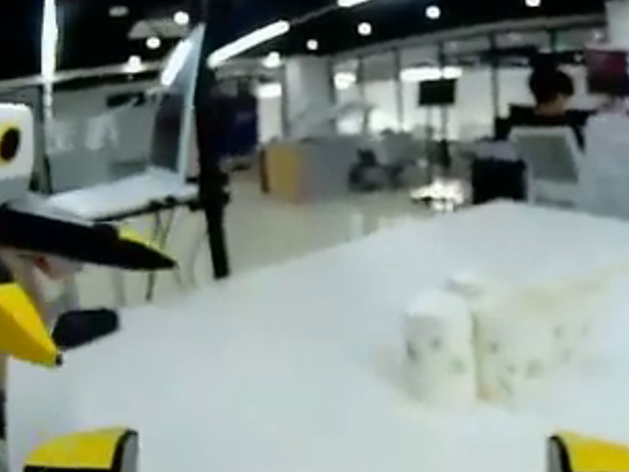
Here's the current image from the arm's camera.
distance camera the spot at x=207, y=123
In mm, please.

About 758 mm from the camera.

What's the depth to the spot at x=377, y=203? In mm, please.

5253 mm, roughly.

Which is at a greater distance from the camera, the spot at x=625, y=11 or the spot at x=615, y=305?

I think the spot at x=625, y=11.

